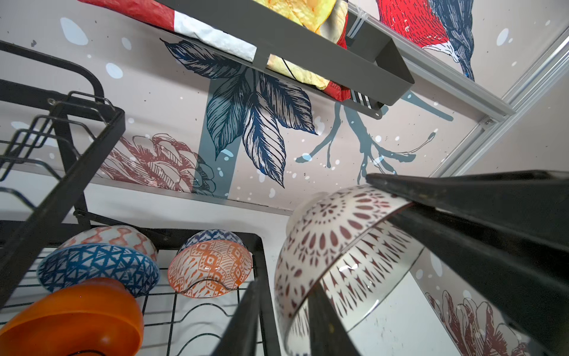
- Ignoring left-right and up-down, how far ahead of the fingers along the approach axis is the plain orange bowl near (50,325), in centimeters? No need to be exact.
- 6 centimeters
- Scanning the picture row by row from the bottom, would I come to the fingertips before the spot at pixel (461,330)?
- no
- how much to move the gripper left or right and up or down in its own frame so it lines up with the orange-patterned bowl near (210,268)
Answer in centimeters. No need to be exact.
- left: 12 centimeters, down: 20 centimeters
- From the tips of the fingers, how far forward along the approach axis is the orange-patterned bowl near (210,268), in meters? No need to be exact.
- 0.18 meters
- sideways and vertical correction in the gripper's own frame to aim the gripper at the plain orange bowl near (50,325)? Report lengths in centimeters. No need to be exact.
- left: 23 centimeters, down: 13 centimeters
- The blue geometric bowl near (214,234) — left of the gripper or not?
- yes
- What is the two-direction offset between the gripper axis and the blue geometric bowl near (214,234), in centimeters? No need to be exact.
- left: 9 centimeters, down: 11 centimeters
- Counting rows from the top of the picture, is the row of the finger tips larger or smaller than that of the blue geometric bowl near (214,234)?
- larger
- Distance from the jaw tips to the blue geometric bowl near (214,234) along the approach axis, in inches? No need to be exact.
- 6 inches
